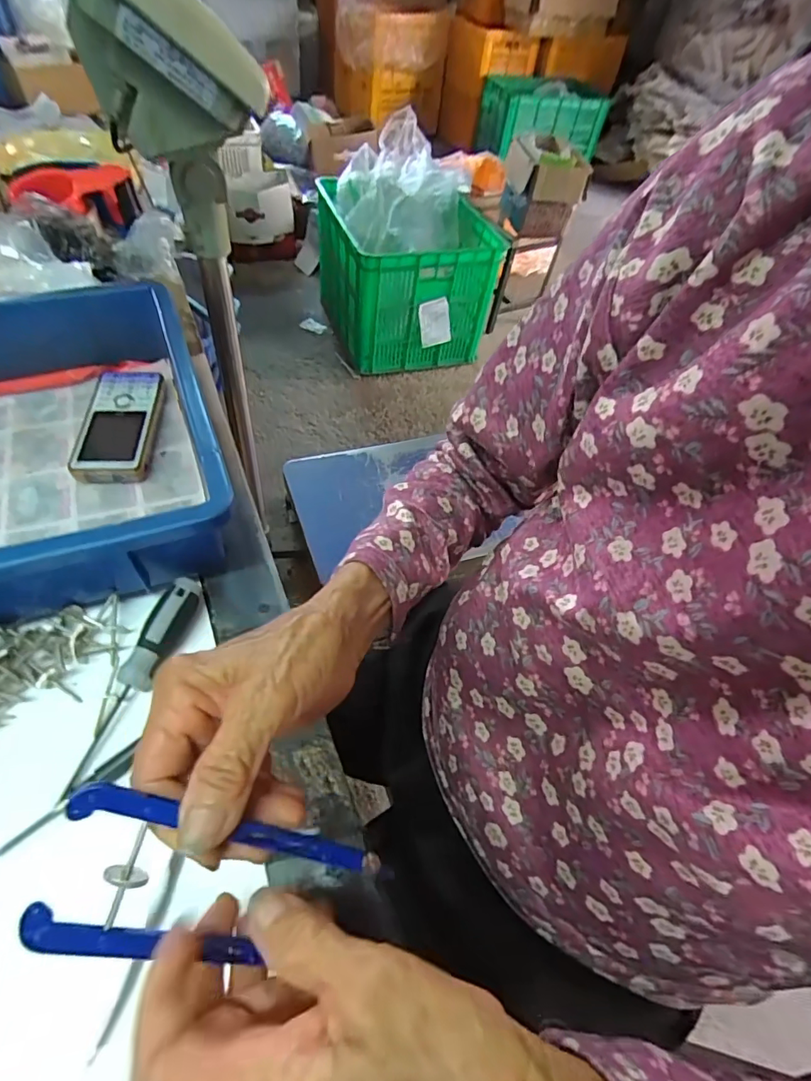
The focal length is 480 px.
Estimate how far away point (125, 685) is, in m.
0.284
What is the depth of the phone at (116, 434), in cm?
41.4
